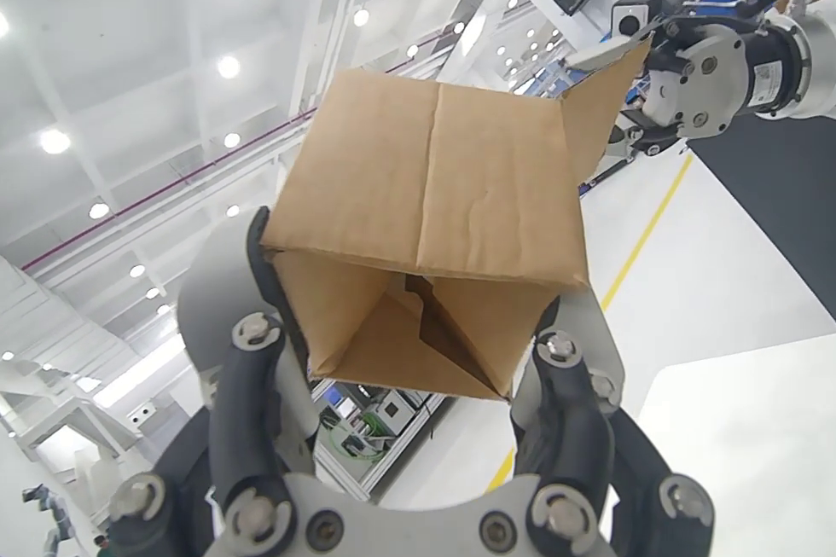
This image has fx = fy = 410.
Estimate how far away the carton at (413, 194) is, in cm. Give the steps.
Physical size ≈ 8.4 cm
Edges: (294, 164), (583, 237)
Size in the image = √((583 − 294)² + (237 − 164)²) = 298 px
Distance from the camera = focal length × physical size / size in the image = 410 × 8.4 / 298 = 11.6 cm
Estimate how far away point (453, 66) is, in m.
7.120
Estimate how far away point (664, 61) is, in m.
0.280
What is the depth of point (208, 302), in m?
0.093
